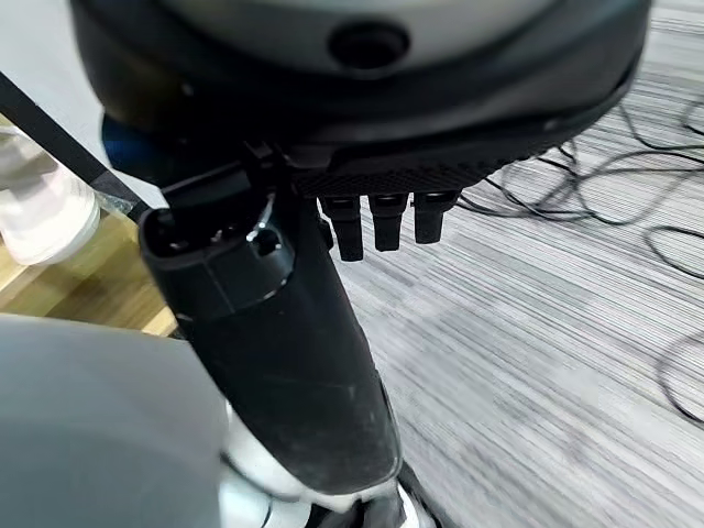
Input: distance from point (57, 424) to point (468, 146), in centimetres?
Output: 15 centimetres.
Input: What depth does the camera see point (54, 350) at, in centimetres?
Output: 13 centimetres.
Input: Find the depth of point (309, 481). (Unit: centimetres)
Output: 10 centimetres.
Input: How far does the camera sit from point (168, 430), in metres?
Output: 0.13 metres.
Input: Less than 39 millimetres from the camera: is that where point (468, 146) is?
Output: No.
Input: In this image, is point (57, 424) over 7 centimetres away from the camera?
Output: Yes.
